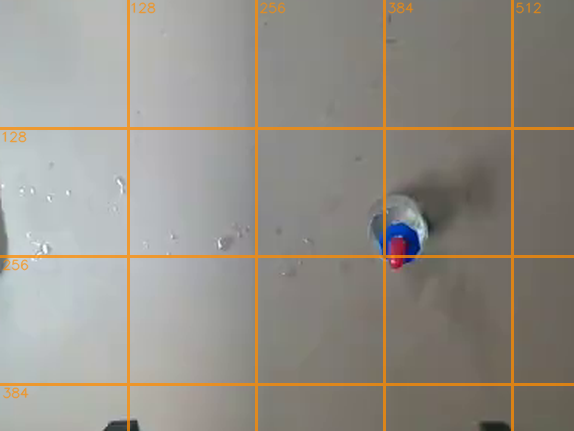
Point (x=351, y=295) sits 60.4 cm from the camera.
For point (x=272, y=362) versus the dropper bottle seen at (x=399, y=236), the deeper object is point (x=272, y=362).
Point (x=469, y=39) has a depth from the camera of 53.3 cm.
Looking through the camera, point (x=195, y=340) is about 63.9 cm away.
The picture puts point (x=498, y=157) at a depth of 55.2 cm.
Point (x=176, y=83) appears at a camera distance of 58.1 cm.
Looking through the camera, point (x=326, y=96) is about 56.3 cm away.
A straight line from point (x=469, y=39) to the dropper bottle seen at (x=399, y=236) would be 21.2 cm long.
